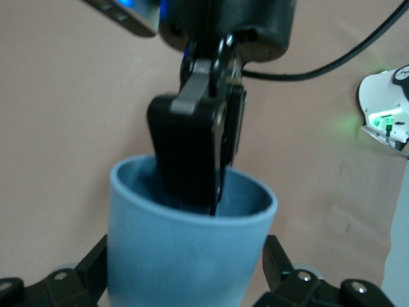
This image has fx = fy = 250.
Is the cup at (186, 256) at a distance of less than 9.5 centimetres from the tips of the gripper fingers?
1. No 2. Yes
2.
